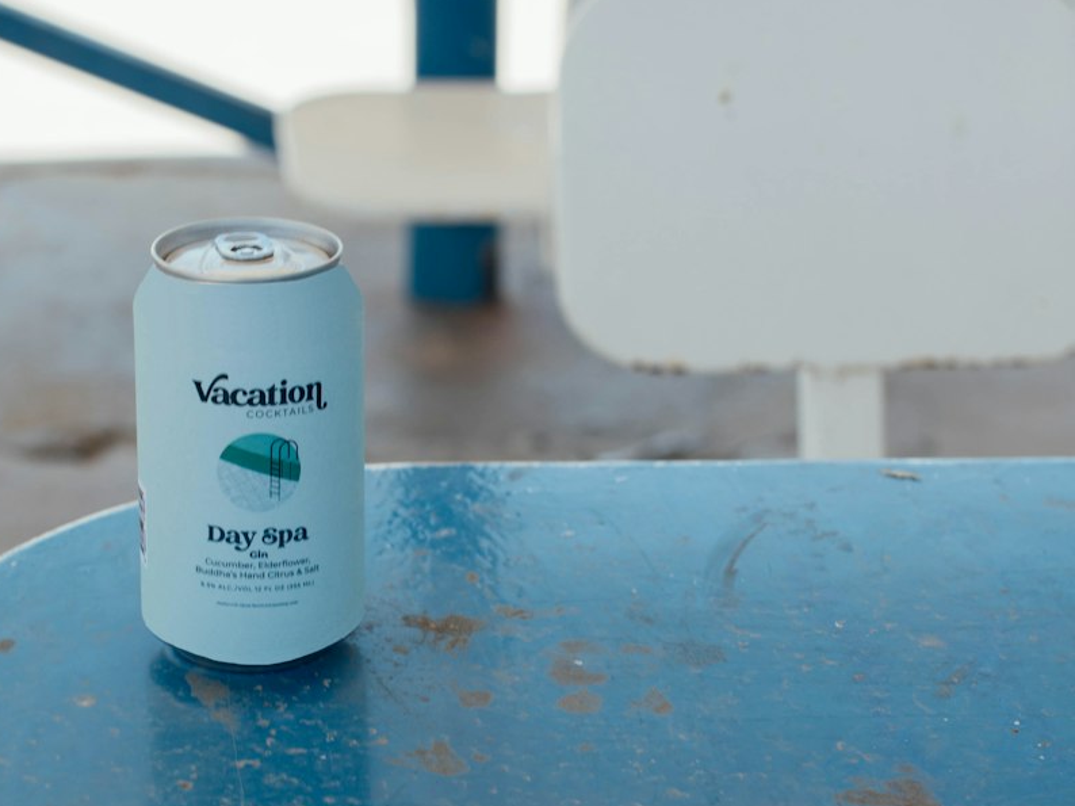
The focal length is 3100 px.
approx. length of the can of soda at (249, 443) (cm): 13
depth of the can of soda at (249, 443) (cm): 86
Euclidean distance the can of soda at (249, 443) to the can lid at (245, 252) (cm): 5
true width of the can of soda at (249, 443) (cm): 6
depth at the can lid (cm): 87
